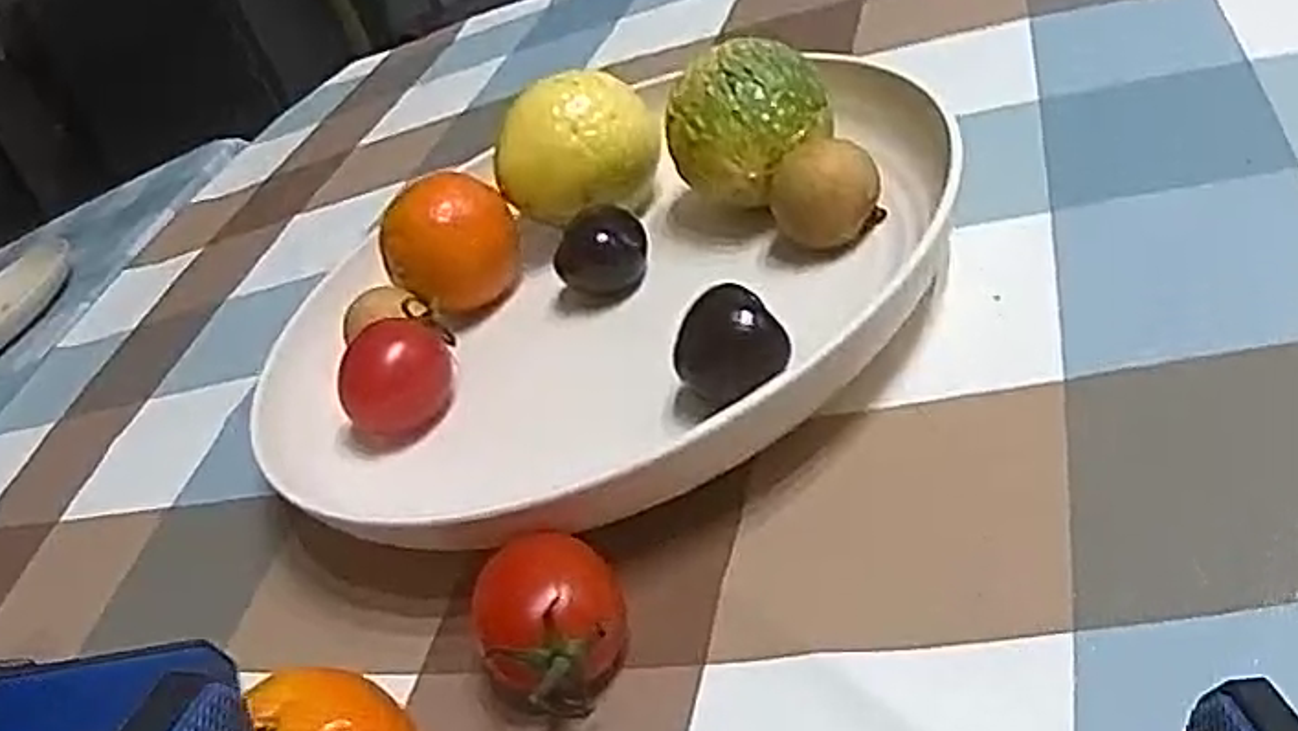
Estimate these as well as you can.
Should the operator aim the camera further right or left to frame the red tomato located at (395, 373) in the middle? Left.
Want the plate located at (28, 281) farther from the image centre? Push it from which side, left or right? Right.
